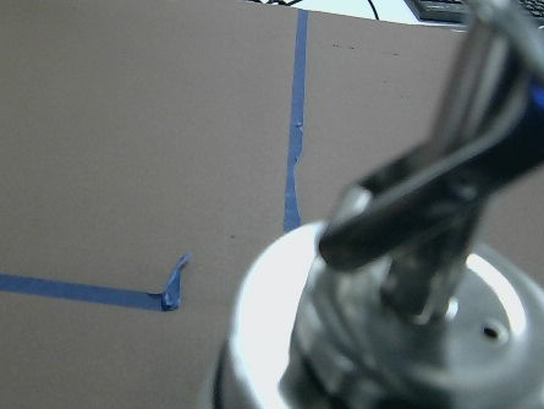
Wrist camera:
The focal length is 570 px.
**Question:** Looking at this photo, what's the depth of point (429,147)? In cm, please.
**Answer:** The depth is 12.1 cm.

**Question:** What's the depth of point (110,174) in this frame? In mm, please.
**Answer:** 348 mm, roughly.

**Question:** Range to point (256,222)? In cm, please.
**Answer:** Approximately 33.5 cm.

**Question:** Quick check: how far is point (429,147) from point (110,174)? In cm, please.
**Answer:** roughly 26.4 cm

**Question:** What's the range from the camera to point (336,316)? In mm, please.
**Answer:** The camera is 131 mm from point (336,316).

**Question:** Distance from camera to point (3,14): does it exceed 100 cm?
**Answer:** no

